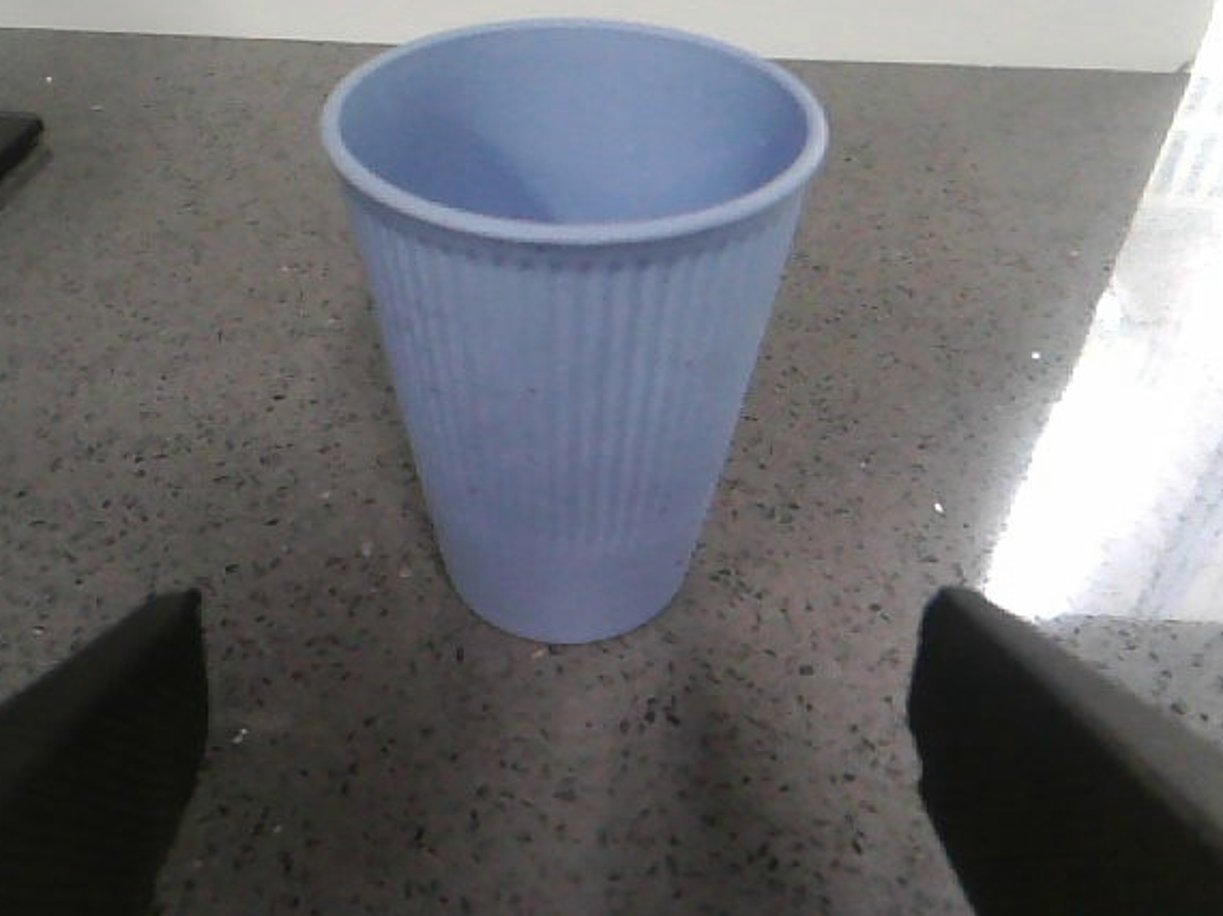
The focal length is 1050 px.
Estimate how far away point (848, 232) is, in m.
0.359
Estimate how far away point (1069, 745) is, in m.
0.085
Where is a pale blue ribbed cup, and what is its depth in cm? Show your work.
Position in the image: (576, 189)
Edges: (543, 22), (693, 546)
Span in the image = sqrt((693 - 543)**2 + (546 - 22)**2) = 545 px
True span ~ 10.8 cm
Depth = focal length * true span / span in the image = 1050 * 10.8 / 545 = 20.8 cm
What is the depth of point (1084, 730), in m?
0.084
